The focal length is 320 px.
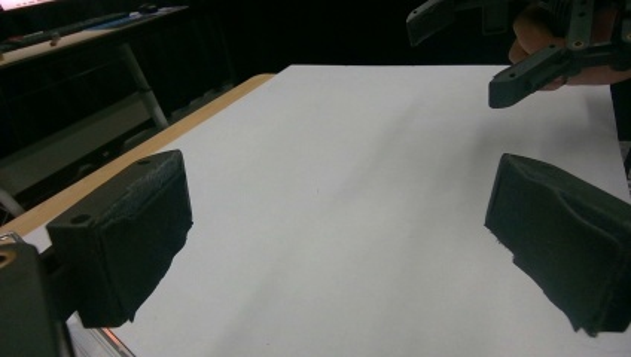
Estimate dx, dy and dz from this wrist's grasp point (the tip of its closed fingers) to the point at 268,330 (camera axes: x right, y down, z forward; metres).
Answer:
(-0.040, 0.097, 0.097)

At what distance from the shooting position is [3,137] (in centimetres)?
140.6

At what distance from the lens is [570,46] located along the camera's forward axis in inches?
7.18

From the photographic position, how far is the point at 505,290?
20.4 centimetres

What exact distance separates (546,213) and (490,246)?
0.182 meters

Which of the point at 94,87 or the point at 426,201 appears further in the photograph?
the point at 94,87

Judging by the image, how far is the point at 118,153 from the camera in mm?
1886

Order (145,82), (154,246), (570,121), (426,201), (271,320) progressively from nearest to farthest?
(154,246), (271,320), (426,201), (570,121), (145,82)

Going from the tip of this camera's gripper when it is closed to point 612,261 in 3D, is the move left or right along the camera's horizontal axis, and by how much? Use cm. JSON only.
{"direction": "right", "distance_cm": 4.5}

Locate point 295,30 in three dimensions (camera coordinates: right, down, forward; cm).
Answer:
(-7.2, -53.6, 116.4)

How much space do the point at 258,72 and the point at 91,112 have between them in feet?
3.111

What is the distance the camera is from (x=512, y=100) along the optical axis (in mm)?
195

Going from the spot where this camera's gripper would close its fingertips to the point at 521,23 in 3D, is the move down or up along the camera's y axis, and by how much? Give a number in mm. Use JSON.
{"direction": "up", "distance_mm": 110}

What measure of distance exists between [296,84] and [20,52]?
1.027 meters

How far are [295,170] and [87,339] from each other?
0.741 ft

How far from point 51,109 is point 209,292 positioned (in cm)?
180.6

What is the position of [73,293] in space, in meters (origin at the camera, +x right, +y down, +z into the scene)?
(-0.047, 0.022, 0.063)

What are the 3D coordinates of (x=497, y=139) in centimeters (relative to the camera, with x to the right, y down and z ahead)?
(19.3, -4.2, 33.9)

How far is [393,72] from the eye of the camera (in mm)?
537

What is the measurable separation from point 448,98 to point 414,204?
216 millimetres

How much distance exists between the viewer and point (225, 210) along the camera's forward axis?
0.317 m

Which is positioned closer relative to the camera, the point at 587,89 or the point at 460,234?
the point at 460,234

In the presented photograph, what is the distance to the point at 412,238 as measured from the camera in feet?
0.822

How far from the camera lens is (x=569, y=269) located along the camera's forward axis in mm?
68

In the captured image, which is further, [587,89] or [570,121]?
[587,89]

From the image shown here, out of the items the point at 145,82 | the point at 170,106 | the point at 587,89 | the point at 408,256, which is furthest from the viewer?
the point at 170,106

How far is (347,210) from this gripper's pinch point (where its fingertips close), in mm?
181
